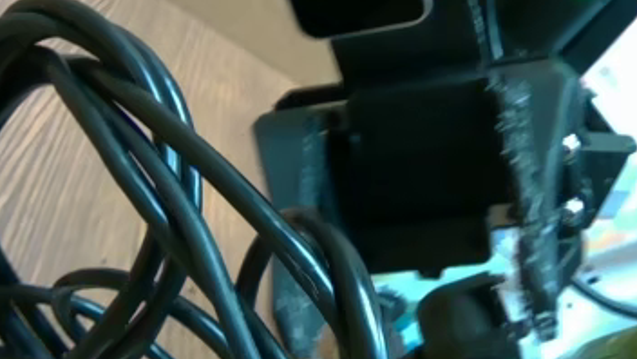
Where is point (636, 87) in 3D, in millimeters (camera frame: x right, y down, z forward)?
(572, -166, 1002)

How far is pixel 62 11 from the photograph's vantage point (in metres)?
0.12

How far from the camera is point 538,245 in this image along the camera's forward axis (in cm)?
13.3

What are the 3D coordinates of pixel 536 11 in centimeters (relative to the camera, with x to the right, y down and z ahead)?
(9.3, -7.2, 24.4)

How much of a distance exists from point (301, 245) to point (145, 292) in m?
0.04

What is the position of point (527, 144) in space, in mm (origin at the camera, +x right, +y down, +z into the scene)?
(56, -10, 153)

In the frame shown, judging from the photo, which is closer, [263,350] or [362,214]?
[263,350]

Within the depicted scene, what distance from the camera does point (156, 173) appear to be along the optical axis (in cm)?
10.6

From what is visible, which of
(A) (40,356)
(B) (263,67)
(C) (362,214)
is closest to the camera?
(A) (40,356)

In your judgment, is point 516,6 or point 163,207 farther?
point 516,6

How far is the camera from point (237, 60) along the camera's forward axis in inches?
33.57

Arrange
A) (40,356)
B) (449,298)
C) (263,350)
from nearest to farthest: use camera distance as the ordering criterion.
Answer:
(263,350) → (40,356) → (449,298)

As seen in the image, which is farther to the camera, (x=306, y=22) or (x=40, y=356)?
(x=306, y=22)

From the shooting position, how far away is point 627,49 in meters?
0.95

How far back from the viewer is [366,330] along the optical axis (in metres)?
0.09

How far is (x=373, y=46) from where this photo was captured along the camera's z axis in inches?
7.84

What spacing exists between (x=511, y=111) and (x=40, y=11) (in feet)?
0.38

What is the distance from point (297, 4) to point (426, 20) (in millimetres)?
42

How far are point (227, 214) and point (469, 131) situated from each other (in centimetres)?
42.7

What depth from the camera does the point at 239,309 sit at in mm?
101

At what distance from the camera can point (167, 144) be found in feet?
0.35

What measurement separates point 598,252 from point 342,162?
0.937 feet

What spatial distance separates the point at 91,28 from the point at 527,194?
0.10 m
